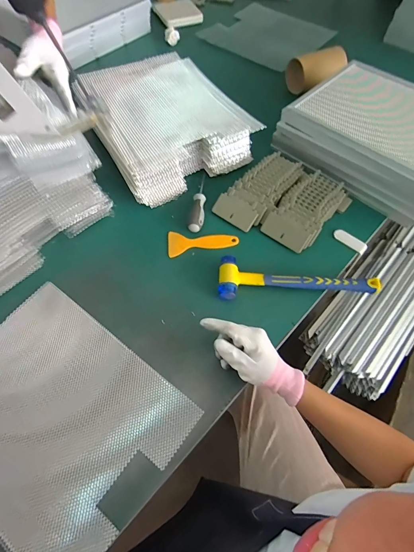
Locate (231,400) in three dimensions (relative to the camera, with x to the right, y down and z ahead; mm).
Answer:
(34, 175, 443)

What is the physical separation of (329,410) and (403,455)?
0.304ft

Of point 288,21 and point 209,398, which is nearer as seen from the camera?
point 209,398

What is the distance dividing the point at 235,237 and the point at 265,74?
1.889 feet

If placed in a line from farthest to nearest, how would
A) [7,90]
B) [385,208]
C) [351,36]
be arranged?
1. [351,36]
2. [385,208]
3. [7,90]

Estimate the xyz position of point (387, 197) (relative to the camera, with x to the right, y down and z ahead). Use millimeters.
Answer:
(339, -147, 587)

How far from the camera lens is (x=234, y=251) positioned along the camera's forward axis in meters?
0.581

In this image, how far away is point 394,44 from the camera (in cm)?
101.0

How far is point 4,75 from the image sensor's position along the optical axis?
237 mm

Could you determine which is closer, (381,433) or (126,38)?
(381,433)

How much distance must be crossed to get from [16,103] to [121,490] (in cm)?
42.8

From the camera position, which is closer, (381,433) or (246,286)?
(381,433)

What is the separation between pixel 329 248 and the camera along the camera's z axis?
1.899 feet

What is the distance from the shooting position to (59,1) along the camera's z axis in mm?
1011

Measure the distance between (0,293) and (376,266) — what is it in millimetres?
745

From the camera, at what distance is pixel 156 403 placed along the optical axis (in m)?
0.446

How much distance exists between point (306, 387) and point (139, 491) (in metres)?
0.250

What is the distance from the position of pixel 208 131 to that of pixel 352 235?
34.1cm

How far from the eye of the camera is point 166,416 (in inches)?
17.21

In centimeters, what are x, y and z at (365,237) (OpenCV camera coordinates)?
(29.6, -7.2, 58.4)

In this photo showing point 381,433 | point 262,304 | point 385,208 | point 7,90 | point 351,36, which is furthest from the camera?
point 351,36

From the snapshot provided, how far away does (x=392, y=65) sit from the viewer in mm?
1081

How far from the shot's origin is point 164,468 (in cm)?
40.1
